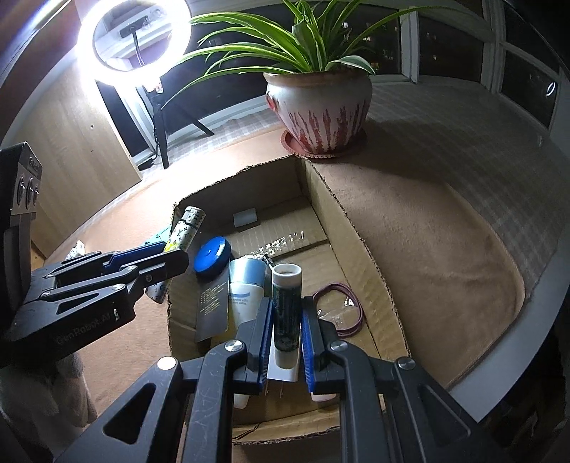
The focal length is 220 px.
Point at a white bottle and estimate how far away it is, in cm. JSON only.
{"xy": [246, 288], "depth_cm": 20.0}
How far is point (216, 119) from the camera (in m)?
0.523
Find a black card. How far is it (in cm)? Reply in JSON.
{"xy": [214, 306], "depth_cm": 19.8}
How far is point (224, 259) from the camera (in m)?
0.229
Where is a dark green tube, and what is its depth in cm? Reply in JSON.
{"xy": [287, 302], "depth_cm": 10.8}
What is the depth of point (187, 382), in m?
0.062
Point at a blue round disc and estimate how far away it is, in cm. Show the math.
Pixel: (212, 258)
Opposite edges: (198, 278), (226, 239)
Apparent span = √((226 − 198)² + (278 − 239)²) = 48 px
True span ≈ 5.4 cm
Depth = focal length × true span / apparent span = 220 × 5.4 / 48 = 24.8 cm
